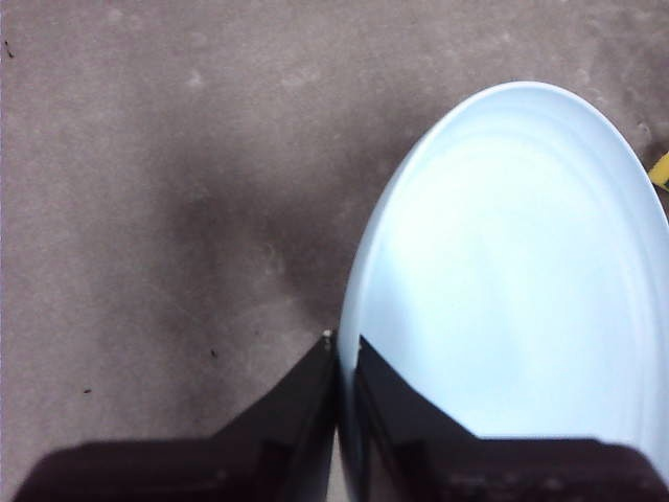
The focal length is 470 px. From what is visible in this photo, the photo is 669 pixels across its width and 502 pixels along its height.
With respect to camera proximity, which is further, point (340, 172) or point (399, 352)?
point (340, 172)

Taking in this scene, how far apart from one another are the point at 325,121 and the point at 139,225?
0.495 ft

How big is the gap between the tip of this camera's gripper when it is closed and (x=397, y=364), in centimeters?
3.5

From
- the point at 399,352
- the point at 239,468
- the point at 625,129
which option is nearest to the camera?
the point at 239,468

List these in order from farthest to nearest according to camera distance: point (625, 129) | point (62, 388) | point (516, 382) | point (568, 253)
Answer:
point (625, 129)
point (62, 388)
point (568, 253)
point (516, 382)

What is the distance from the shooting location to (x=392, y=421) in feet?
0.274

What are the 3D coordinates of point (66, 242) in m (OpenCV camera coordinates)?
(-0.177, -0.006, 0.306)

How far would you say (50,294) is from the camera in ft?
0.969

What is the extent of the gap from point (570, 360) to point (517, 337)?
0.034m

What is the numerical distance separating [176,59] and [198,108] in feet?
0.148

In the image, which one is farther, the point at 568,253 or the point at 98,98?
the point at 98,98

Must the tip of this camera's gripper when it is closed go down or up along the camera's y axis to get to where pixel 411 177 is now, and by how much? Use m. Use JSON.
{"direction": "up", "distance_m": 0.052}

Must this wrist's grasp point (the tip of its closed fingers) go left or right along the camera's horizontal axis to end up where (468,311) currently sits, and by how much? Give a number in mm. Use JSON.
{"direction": "right", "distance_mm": 49}

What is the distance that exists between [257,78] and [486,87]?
182mm

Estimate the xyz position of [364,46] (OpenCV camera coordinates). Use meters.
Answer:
(0.017, -0.164, 0.381)

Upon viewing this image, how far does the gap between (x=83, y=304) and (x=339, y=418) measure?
0.779 ft

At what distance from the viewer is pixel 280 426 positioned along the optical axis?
0.273 feet

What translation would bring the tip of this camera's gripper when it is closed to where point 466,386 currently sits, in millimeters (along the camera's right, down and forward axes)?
(47, 24, 47)

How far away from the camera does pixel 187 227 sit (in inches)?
12.54

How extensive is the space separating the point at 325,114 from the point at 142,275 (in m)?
0.173

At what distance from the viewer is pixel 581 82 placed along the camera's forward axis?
397mm

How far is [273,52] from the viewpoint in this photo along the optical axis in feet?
1.210

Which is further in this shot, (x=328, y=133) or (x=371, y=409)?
(x=328, y=133)

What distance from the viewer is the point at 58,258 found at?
0.302 metres

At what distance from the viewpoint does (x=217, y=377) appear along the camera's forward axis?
11.53 inches

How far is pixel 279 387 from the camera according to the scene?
9.8 centimetres

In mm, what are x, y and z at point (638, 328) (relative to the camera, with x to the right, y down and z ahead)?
(141, 37, 228)
